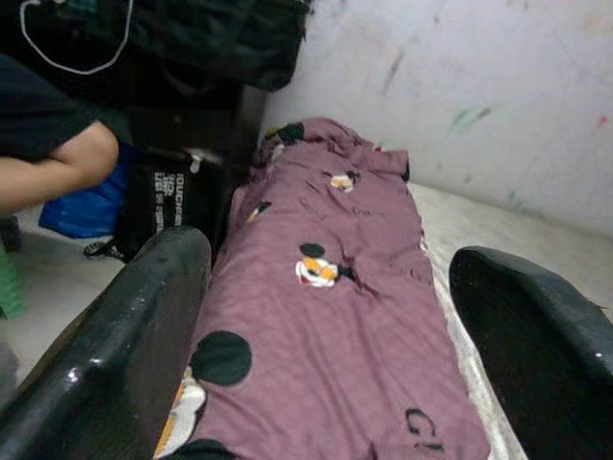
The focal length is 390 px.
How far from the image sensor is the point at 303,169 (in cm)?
116.5

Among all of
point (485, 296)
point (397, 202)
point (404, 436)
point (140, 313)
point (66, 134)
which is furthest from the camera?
point (397, 202)

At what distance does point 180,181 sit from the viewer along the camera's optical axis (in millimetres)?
1172

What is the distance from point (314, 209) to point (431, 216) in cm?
44.7

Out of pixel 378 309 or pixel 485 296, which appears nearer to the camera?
pixel 485 296

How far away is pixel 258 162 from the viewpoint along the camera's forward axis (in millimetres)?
1405

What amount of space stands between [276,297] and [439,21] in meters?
1.08

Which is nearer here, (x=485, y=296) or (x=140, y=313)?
(x=140, y=313)

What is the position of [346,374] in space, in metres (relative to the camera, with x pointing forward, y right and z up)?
(0.571, 0.054, -0.213)

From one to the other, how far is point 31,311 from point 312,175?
32.52 inches

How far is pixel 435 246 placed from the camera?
1050 mm

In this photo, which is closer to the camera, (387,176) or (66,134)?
(66,134)

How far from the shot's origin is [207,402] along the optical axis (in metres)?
0.48

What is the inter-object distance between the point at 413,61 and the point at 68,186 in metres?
1.09

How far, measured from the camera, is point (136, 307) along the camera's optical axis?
0.06 meters

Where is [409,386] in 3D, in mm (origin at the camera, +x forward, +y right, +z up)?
(575, 147, -233)

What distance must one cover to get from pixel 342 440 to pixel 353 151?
101.8cm

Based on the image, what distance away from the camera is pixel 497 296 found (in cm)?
8.2

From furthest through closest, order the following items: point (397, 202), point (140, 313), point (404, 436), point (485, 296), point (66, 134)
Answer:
point (397, 202), point (66, 134), point (404, 436), point (485, 296), point (140, 313)

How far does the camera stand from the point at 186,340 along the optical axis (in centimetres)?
8.7

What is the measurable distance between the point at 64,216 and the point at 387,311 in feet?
3.58

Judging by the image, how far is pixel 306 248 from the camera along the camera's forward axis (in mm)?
841

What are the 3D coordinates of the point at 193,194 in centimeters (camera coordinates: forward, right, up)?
(119.6, -35.5, 10.6)
